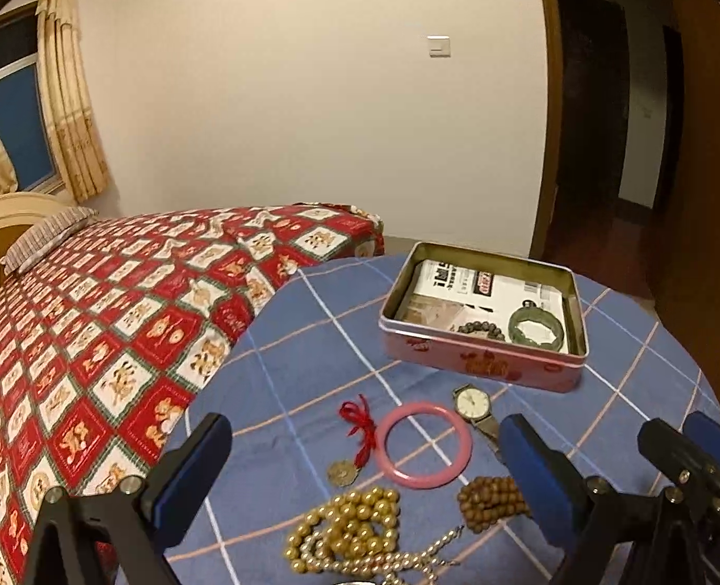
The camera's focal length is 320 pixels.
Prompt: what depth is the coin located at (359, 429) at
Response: About 9.7 in.

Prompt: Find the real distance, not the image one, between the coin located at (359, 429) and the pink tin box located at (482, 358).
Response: About 4.8 in.

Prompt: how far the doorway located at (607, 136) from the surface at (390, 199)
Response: About 87.5 in.

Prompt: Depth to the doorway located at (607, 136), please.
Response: About 74.5 in.

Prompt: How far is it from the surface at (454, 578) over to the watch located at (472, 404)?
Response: About 5.7 in.

